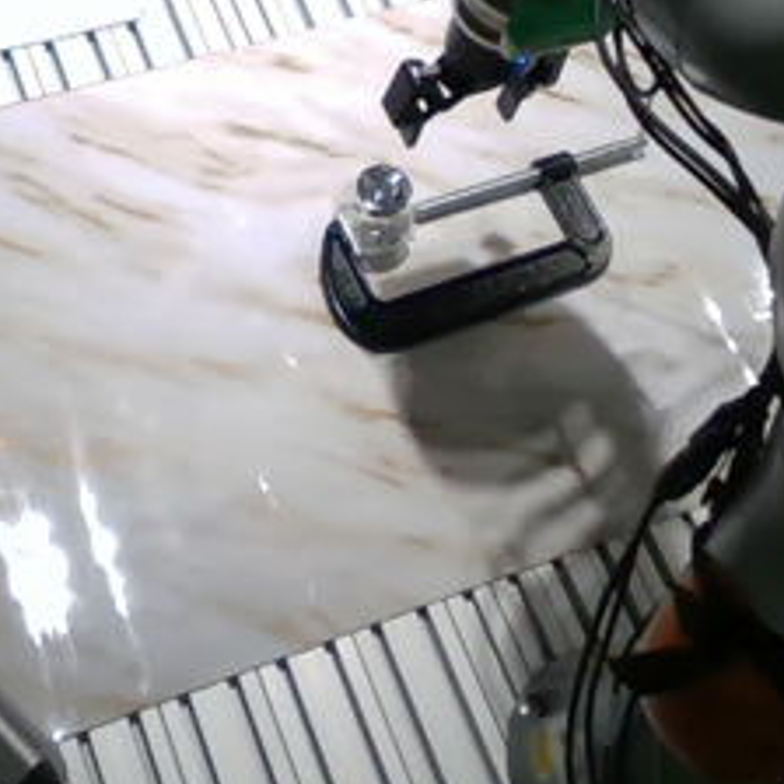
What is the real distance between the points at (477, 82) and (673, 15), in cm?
37.6
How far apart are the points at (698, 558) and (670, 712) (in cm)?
9.8
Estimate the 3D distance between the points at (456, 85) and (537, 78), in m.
0.089
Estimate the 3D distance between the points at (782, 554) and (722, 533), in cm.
4.9
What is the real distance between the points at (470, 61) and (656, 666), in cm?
48.3
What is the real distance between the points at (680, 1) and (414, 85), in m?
0.381
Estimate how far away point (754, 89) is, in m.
0.862
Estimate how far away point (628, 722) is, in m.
1.015
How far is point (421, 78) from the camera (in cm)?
123.6
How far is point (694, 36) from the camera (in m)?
0.870
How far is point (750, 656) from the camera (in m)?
0.931
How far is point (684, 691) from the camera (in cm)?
96.6
